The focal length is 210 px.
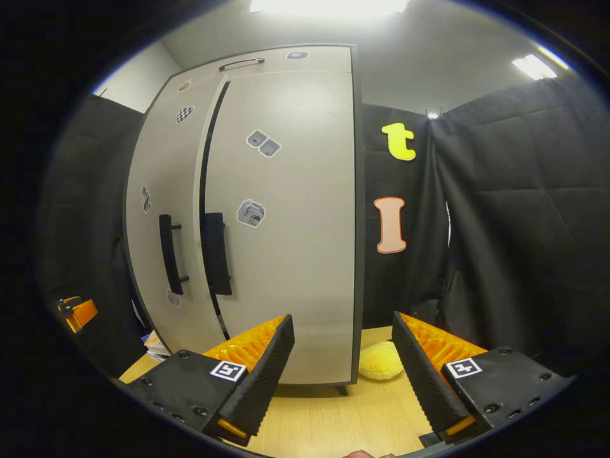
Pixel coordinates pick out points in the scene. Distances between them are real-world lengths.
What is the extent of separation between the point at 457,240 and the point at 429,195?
315 mm

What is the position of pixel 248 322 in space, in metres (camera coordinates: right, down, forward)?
(-0.104, 0.177, 0.302)

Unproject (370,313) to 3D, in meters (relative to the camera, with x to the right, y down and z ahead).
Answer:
(0.321, 0.492, 0.904)

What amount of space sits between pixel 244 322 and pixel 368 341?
2.086 feet

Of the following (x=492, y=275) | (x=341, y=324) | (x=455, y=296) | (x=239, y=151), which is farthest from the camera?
(x=455, y=296)

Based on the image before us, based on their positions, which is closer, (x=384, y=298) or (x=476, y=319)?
(x=476, y=319)

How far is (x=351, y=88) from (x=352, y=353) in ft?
1.95

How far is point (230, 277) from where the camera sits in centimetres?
29.1

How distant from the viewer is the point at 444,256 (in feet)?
2.79

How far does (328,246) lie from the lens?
0.995 ft

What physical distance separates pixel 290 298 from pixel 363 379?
20.17 inches

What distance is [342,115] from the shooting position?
0.941 ft

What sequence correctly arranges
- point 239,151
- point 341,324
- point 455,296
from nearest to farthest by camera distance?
point 239,151 → point 341,324 → point 455,296

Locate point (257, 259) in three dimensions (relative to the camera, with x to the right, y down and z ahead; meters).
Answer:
(-0.073, 0.050, 0.293)

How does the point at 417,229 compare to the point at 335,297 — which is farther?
the point at 417,229

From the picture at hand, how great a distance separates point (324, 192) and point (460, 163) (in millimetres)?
889

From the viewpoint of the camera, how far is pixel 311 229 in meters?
0.30

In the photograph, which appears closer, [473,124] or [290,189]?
[290,189]

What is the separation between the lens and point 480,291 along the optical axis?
58.4cm

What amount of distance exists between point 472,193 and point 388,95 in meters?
0.87

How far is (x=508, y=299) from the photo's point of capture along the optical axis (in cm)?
42.6

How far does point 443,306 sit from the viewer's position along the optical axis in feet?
2.57

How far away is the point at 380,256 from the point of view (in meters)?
0.90
